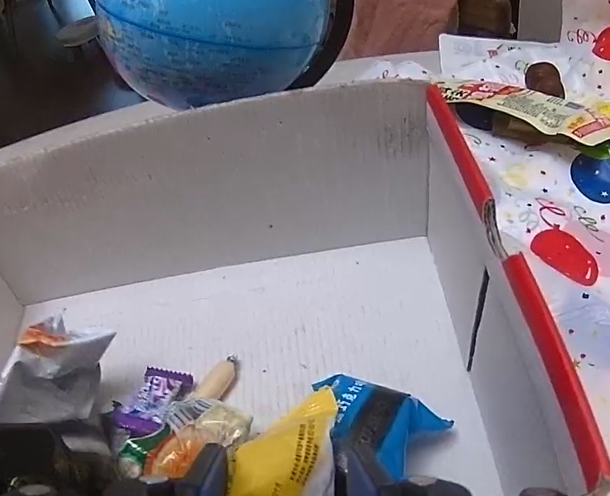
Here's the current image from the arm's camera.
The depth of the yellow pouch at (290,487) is 5 inches.
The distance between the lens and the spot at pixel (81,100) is 88 inches.
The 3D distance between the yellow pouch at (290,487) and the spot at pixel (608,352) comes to 8 inches.
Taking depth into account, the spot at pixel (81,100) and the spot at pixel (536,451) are 96 inches apart.
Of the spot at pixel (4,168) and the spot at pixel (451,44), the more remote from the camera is the spot at pixel (451,44).
